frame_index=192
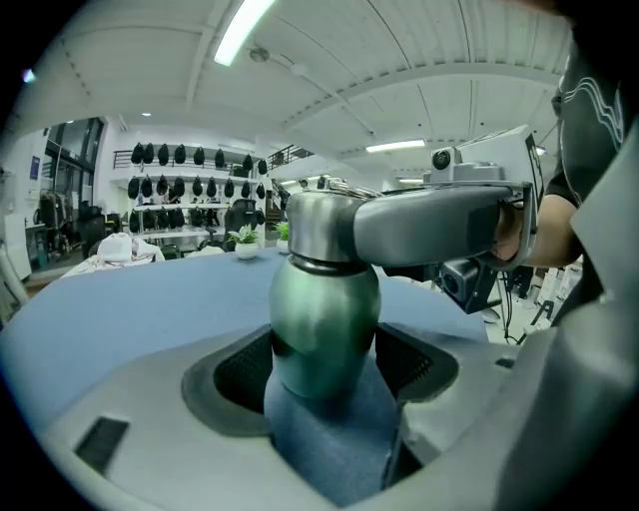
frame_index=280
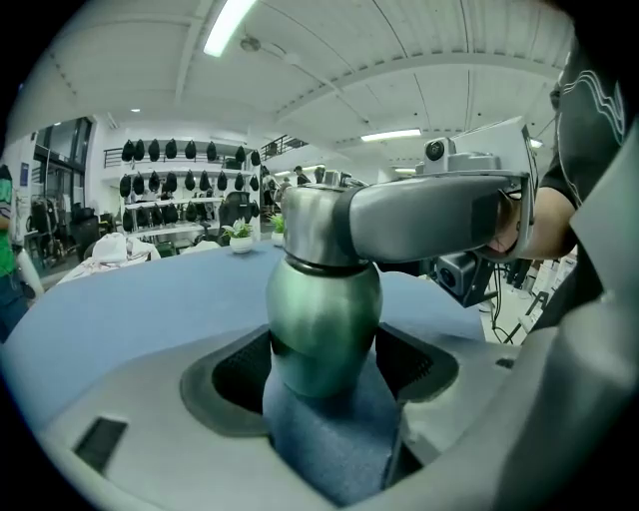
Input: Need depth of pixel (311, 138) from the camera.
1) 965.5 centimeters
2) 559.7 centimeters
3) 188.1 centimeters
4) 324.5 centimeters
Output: 4) 324.5 centimeters
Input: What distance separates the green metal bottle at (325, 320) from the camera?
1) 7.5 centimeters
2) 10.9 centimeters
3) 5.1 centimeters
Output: 1) 7.5 centimeters
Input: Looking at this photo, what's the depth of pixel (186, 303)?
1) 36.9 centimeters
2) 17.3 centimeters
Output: 2) 17.3 centimeters
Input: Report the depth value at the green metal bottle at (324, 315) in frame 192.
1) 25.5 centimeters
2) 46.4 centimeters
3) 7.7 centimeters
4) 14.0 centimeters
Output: 3) 7.7 centimeters
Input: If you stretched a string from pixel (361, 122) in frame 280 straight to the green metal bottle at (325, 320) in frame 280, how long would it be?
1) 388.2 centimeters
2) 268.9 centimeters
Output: 1) 388.2 centimeters
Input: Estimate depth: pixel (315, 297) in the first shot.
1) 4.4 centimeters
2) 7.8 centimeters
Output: 2) 7.8 centimeters
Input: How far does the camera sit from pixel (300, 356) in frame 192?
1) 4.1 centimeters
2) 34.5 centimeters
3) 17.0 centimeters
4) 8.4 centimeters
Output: 4) 8.4 centimeters
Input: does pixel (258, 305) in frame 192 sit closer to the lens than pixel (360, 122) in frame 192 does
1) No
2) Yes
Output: 2) Yes
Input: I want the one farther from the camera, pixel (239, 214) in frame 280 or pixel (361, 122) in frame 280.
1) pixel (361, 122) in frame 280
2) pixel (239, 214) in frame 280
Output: 1) pixel (361, 122) in frame 280
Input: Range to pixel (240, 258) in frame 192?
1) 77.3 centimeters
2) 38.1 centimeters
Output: 2) 38.1 centimeters
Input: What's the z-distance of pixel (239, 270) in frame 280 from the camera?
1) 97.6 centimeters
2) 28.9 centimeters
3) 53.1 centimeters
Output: 2) 28.9 centimeters
